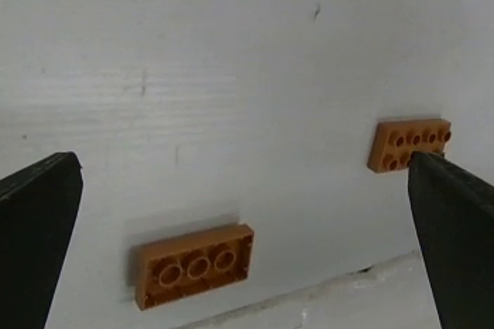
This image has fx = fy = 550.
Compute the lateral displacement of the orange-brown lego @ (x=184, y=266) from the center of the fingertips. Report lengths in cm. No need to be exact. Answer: left 3 centimeters
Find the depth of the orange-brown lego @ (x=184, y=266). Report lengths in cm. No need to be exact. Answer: 28 centimeters
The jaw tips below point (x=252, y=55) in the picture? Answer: yes
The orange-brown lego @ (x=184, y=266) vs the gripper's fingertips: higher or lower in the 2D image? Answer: lower
